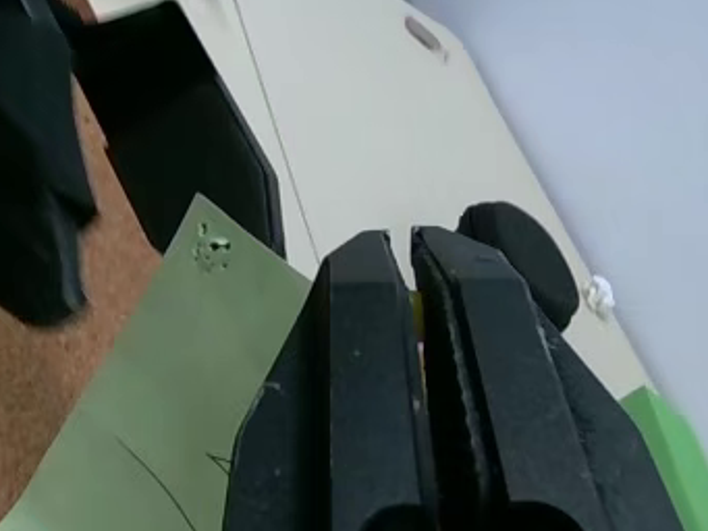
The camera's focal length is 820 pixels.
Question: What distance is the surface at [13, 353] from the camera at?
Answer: 23.8 cm from the camera.

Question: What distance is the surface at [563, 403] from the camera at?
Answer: 6.7 cm from the camera.

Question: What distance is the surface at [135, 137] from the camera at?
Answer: 17.2 cm from the camera.

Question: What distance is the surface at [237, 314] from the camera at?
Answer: 12.1 cm from the camera.

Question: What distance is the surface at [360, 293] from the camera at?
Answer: 7.7 cm from the camera.

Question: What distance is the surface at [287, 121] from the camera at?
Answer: 50.1 cm from the camera.

